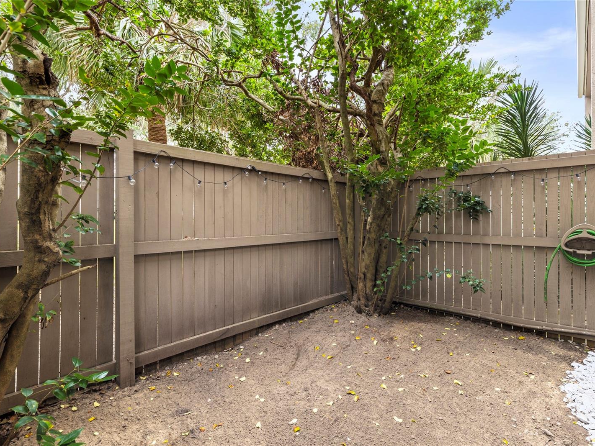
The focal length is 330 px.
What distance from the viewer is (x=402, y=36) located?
2.42m

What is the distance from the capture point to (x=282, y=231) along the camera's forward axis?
3.12 metres

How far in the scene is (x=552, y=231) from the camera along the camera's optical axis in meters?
2.62

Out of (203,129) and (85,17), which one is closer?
(85,17)

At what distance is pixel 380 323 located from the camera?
9.46 ft

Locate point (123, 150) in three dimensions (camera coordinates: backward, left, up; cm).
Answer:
(-208, 108, 45)

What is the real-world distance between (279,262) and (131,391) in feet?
4.97

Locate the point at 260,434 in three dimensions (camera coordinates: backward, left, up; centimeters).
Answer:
(-166, 19, -108)

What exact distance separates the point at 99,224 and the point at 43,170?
0.64 meters

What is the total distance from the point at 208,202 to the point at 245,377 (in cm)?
129

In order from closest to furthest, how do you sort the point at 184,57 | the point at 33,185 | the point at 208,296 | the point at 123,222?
the point at 33,185, the point at 123,222, the point at 208,296, the point at 184,57

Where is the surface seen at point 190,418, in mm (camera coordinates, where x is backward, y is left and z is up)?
(-1806, 583, -1070)

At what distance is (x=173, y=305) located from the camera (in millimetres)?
2368

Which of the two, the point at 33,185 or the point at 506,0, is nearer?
the point at 33,185

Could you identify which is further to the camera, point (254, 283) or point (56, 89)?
point (254, 283)

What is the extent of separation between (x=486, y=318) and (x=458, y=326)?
12.3 inches

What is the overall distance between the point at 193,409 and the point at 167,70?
1766 millimetres

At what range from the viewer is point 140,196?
2197 millimetres

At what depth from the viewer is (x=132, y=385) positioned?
211 centimetres

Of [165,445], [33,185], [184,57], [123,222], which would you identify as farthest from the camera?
[184,57]

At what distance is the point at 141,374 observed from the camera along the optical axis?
2.23 metres

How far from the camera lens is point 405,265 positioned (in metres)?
3.40

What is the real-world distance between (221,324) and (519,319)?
2.55 metres
